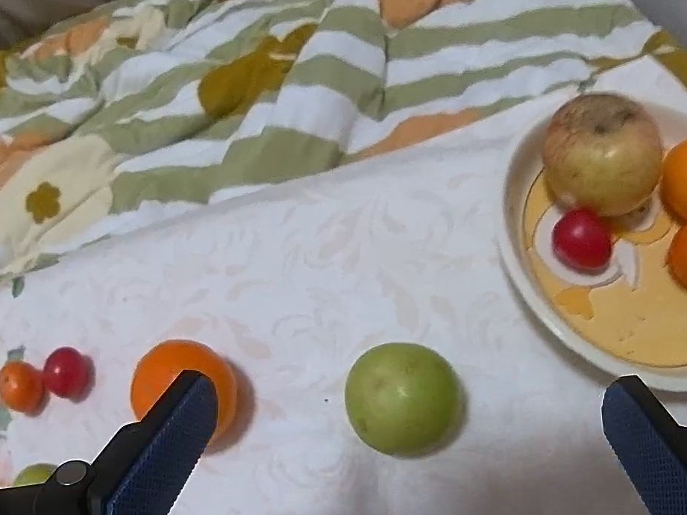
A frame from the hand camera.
(1) is the green fruit at pixel (400, 389) thinner than 23mm across
(Y/N)
Solution: N
(2) Roughly how far is the apple at pixel (603, 150) from the green fruit at pixel (400, 389) in the actual scene? Tell me briefly.
Solution: Best guess: 152mm.
(3) distance from camera to the green fruit at pixel (400, 389)? Tell me briefly.
Solution: Looks like 181mm.
(4) Looking at this photo, what's the depth of the small red fruit at pixel (579, 234)? Tell me briefly.
Solution: About 232mm from the camera.
